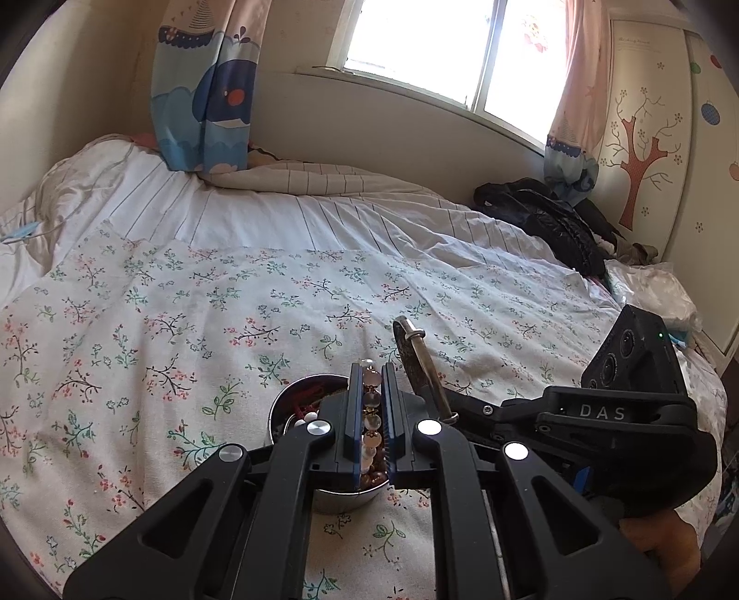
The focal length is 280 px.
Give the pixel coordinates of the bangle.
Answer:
(423, 360)

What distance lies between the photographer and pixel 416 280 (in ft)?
1.51

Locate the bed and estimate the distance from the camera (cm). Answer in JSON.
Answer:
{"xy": [231, 296], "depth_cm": 32.2}

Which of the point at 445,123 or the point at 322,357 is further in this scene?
the point at 445,123

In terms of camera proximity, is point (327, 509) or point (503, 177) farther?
point (503, 177)

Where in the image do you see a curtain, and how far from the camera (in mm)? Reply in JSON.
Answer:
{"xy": [203, 88], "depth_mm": 524}

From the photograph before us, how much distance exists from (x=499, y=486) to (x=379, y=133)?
3.564 ft

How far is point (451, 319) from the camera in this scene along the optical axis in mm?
365

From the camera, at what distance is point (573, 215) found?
2.779 ft

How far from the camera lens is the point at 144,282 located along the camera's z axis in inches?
11.80

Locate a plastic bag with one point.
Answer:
(656, 291)

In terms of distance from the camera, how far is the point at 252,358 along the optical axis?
0.26 m

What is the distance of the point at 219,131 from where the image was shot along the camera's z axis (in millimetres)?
631

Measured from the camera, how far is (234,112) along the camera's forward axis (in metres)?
0.64

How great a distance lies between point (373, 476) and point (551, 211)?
1.07m

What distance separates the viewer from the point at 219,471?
0.182 feet

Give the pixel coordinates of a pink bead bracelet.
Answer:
(372, 418)

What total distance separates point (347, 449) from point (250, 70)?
0.96 meters

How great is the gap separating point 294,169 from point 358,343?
0.71m

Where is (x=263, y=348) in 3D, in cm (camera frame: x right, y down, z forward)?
(-10.5, 4.8, 27.3)

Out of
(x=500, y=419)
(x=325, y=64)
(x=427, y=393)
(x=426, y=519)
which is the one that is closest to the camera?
(x=500, y=419)

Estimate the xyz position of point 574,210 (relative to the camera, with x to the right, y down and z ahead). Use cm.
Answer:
(105.4, -45.9, 110.8)
